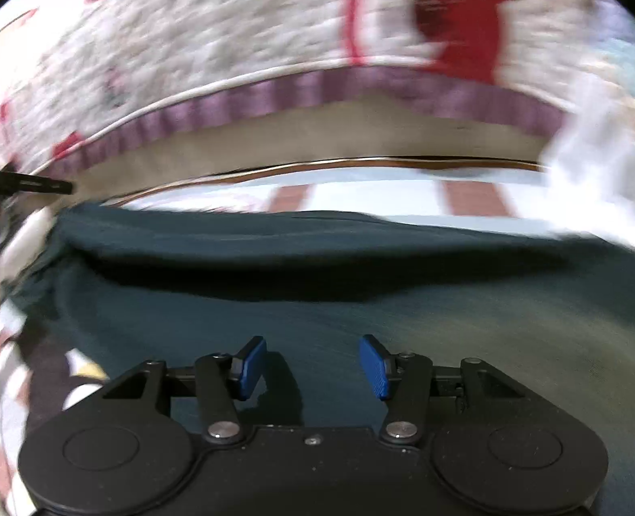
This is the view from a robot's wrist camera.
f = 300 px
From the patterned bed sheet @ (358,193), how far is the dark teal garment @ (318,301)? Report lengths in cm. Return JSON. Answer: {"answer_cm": 15.6}
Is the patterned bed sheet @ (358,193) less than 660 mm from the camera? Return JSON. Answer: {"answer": true}
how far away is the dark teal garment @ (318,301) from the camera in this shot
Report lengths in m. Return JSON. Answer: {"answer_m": 0.175}
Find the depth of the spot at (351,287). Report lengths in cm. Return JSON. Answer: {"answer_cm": 18.1}
